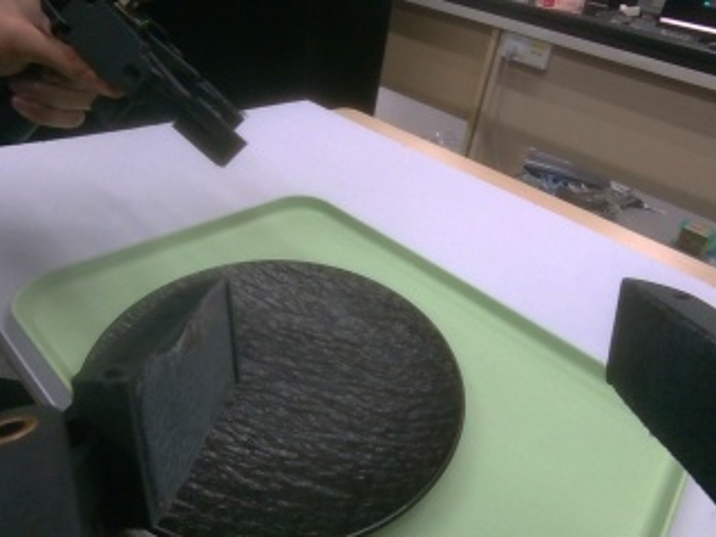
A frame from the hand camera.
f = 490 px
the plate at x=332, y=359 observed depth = 30.1 centimeters.
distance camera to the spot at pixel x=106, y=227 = 42.0 centimeters.
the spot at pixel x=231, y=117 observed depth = 37.8 centimeters.
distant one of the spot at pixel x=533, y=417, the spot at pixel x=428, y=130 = The spot at pixel x=428, y=130.
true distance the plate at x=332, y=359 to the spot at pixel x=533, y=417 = 13.1 centimeters.
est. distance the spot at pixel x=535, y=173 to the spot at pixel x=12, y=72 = 87.8 centimeters.
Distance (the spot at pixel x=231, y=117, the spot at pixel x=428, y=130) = 75.7 centimeters.
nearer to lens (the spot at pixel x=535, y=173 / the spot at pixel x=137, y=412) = The spot at pixel x=137, y=412.
